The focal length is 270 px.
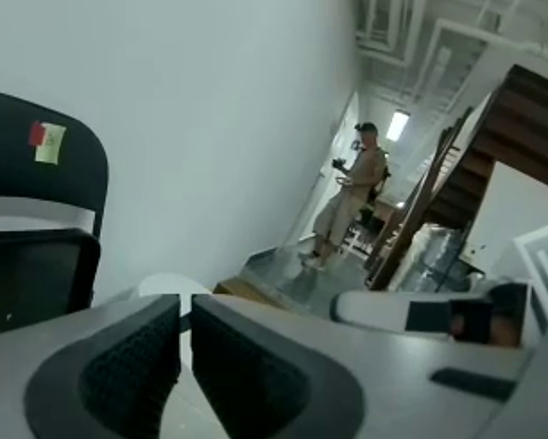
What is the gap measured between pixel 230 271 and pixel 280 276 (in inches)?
24.69

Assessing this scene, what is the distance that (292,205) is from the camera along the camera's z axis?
2.719m

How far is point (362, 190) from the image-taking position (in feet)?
11.070

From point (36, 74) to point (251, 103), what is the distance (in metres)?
0.896

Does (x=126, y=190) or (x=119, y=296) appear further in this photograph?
(x=119, y=296)

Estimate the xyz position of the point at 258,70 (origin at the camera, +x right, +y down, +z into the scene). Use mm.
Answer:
(-36, -618, 1042)

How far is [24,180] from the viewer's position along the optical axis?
355 mm

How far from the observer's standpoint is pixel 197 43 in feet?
2.201

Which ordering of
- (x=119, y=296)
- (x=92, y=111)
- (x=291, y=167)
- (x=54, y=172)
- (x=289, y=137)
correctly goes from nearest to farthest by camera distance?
(x=54, y=172), (x=92, y=111), (x=119, y=296), (x=289, y=137), (x=291, y=167)

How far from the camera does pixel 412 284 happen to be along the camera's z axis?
2.803m

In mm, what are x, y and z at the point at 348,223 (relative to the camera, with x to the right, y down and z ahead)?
(908, 54, 3474)

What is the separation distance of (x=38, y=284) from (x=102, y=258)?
30.3cm

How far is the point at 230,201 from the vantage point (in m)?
1.404

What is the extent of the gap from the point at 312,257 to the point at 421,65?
251.1 centimetres

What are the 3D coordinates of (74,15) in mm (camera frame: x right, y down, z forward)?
(-365, -394, 329)

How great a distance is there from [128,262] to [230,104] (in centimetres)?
71.7

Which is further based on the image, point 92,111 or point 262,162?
point 262,162

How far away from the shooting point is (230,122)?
3.420 feet

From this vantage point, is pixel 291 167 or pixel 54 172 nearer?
pixel 54 172

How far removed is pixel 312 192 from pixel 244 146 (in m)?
2.041

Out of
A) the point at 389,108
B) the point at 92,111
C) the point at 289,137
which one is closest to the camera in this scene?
the point at 92,111

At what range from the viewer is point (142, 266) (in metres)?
0.979

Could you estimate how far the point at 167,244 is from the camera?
41.80 inches
